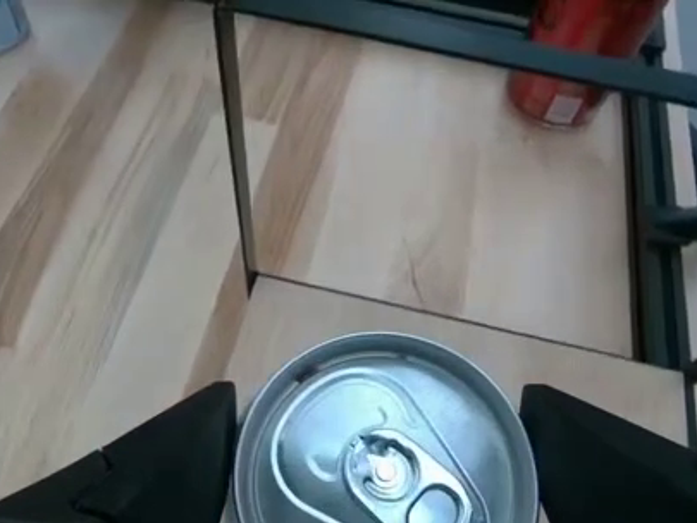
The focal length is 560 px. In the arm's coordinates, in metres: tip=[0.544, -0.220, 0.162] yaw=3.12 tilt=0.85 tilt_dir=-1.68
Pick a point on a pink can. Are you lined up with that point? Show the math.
Pink can: pixel (377, 479)
Where the gripper would land if it went straight down: (382, 407)
Error right in the image ≈ -0.002 m
Error up in the image ≈ -0.014 m
Image right, in the arm's axes = (cos(yaw), sin(yaw)) = (cos(3.12), sin(3.12)) = (-1.000, 0.022)
Image up, in the arm's axes = (-sin(yaw), cos(yaw)) = (-0.022, -1.000)
Move = error right · image right + error up · image up = -0.002 · (-1.000, 0.022) + (-0.014) · (-0.022, -1.000) = (0.002, 0.014) m
New position = tip + move = (0.544, -0.220) + (0.002, 0.014) = (0.546, -0.206) m
Distance to move = √(0.002² + 0.014²) = 0.014 m
Lined up (within 0.02 m)? 0.014 < 0.02, so yes
